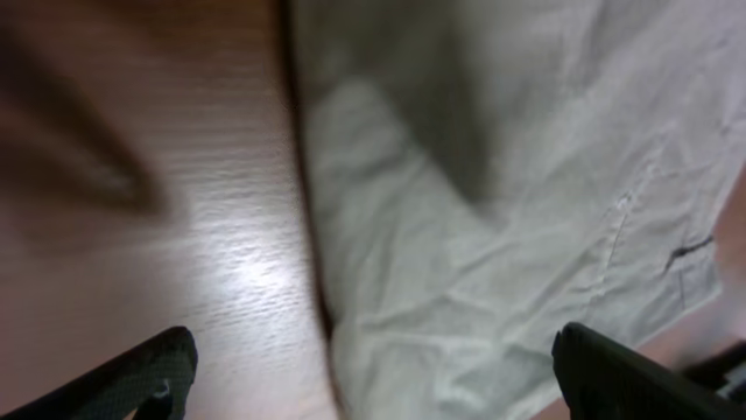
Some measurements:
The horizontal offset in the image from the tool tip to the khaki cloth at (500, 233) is 6.1 centimeters right.
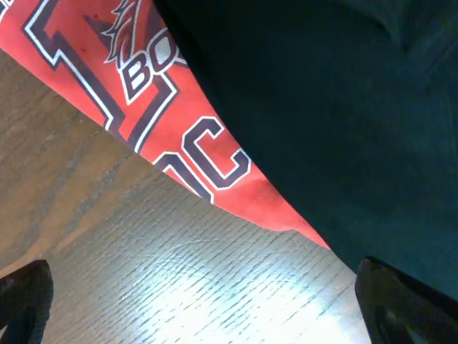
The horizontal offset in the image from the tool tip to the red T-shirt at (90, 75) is 7.2 centimeters left.
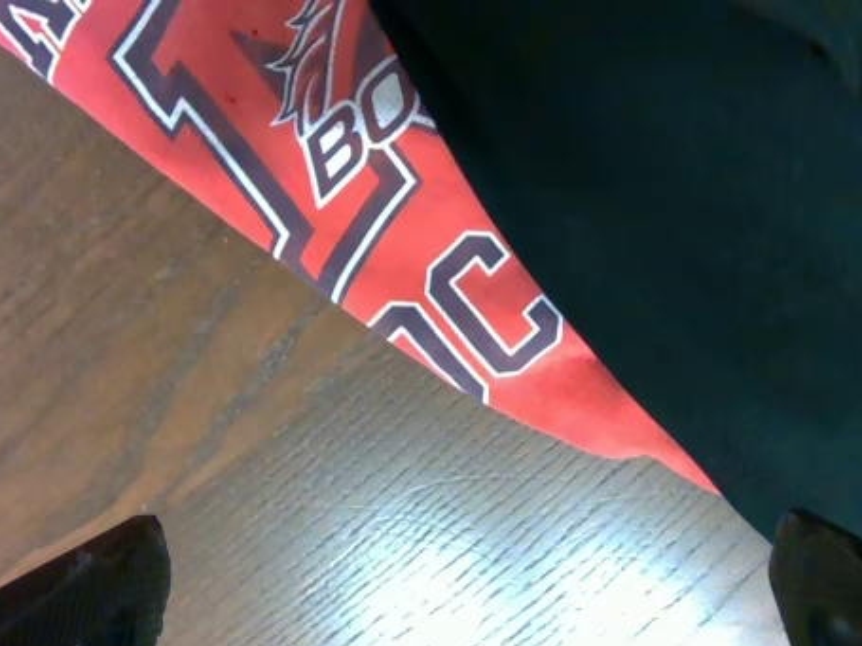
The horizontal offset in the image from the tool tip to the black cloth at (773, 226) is 10.1 centimeters right.
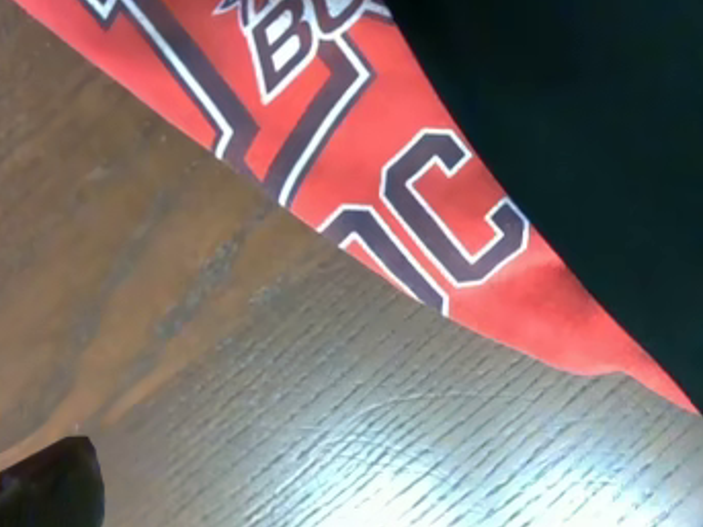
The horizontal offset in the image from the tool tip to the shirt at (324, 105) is 3.0 centimeters left.
